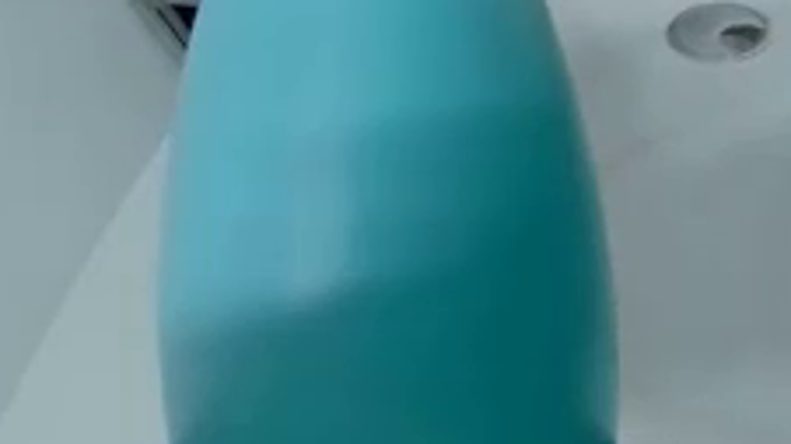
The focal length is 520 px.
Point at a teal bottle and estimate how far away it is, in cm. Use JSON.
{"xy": [386, 351], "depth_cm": 5.7}
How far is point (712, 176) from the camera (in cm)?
24.5
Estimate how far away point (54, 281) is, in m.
1.057
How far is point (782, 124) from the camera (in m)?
0.243
